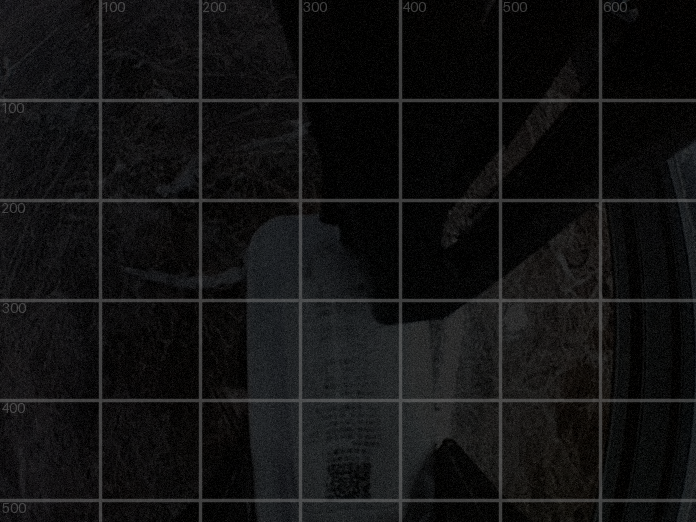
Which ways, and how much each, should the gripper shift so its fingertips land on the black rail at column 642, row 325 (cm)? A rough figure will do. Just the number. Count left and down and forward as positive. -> (-12, -2, 3)
